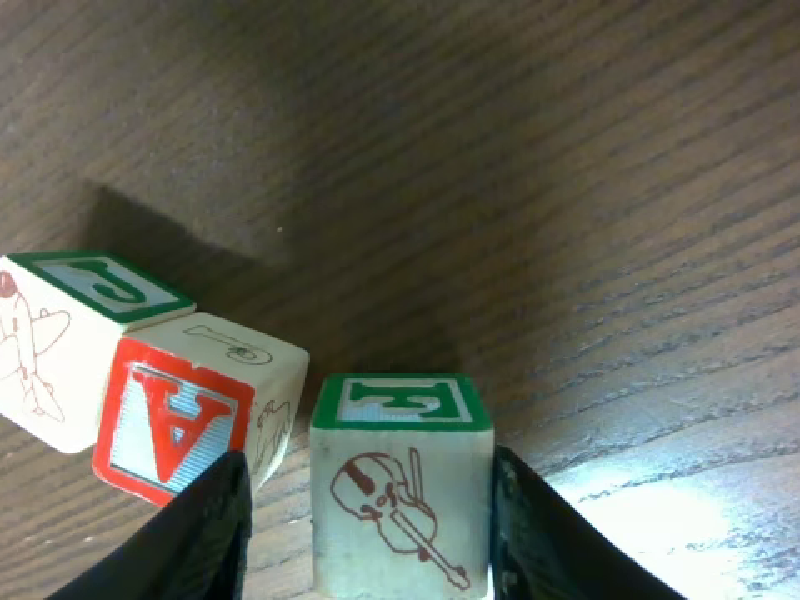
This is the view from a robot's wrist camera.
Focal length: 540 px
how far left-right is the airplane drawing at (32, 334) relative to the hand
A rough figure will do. 6cm to the left
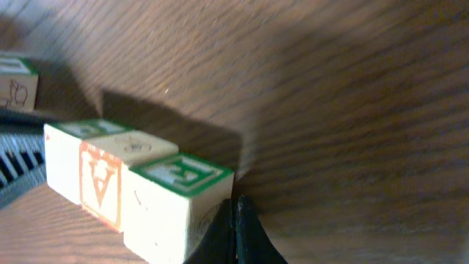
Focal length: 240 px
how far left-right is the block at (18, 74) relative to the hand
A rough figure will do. 14cm to the left
